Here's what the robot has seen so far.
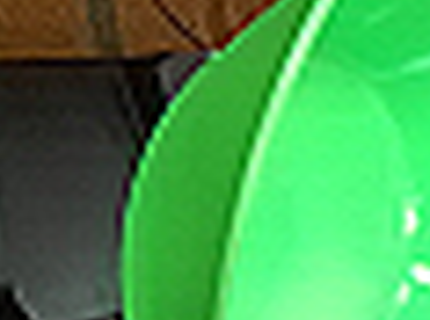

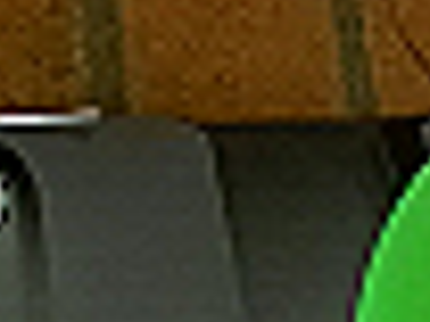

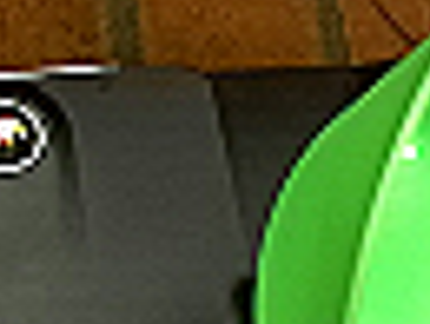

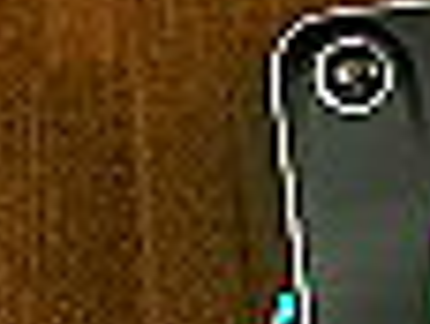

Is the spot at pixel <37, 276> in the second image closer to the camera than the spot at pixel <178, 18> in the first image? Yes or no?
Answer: yes
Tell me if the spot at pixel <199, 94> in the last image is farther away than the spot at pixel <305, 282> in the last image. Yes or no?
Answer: yes
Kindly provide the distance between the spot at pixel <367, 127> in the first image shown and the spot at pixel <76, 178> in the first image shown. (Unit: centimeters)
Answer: ~42.1 cm
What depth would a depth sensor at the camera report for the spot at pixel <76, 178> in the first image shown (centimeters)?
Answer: ~58.4 cm
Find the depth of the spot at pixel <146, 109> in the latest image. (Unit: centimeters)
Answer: ~76.2 cm
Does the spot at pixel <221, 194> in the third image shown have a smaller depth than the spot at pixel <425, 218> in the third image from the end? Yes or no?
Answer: no
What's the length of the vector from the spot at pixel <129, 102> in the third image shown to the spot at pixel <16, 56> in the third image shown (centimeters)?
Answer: ~31.7 cm
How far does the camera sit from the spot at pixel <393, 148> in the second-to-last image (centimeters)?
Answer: ~11.6 cm
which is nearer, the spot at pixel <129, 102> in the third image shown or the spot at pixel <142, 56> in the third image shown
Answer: the spot at pixel <129, 102> in the third image shown
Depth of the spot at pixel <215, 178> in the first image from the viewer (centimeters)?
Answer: ~13.5 cm
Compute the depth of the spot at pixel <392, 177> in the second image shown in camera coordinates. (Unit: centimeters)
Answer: ~63.3 cm
